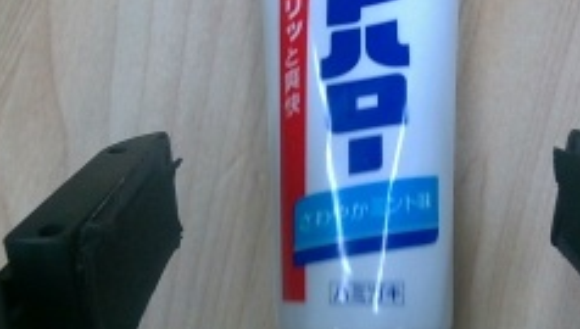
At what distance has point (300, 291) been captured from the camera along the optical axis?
0.395ft

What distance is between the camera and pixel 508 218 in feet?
0.445

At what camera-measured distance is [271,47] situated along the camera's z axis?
0.425 ft

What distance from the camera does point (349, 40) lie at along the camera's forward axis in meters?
0.121

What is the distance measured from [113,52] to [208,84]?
0.030 metres

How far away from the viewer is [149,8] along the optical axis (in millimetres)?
156

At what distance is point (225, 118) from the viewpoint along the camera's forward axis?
150 mm

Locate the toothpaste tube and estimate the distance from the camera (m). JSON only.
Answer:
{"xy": [364, 123], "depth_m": 0.118}

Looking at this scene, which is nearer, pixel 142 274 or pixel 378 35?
pixel 142 274

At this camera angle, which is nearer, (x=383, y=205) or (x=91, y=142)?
(x=383, y=205)

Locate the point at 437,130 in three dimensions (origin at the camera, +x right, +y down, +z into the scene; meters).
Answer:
(0.034, -0.008, 0.118)

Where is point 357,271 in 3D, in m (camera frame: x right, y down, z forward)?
(0.015, 0.024, 0.116)

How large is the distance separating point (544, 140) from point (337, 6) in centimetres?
6.6

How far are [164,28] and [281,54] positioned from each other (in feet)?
0.152

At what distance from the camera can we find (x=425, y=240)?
0.116 m

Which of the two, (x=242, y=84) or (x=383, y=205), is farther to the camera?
(x=242, y=84)

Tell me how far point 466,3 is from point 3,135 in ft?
0.451

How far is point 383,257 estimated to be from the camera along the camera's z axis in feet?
0.378
